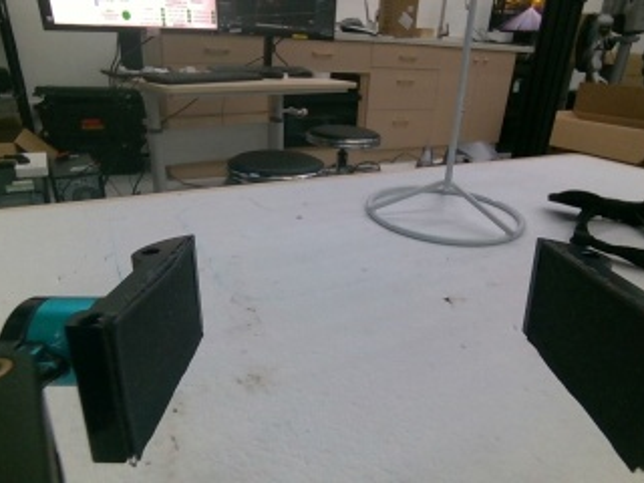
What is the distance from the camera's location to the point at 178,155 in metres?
1.788

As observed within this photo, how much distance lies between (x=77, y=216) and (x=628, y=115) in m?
1.893

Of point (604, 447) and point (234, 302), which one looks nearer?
point (604, 447)

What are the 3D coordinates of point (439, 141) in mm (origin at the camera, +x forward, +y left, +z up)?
(2793, -752, 636)

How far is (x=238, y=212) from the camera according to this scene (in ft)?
1.255

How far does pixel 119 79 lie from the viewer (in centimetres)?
153.7

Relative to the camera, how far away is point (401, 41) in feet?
7.788

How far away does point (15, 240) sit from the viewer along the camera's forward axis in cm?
31.0

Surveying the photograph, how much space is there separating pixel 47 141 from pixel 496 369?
9.007 ft

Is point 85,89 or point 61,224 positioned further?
point 85,89

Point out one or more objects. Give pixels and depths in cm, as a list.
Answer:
- strap [622, 228]: 38.7 cm

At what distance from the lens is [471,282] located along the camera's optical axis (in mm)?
286

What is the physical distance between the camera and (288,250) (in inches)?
12.50

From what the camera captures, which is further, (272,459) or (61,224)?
(61,224)

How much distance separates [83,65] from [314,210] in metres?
2.823

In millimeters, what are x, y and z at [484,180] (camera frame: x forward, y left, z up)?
(512, -190, 72)

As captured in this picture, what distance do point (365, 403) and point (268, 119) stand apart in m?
2.005

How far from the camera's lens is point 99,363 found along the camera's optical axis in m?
0.063
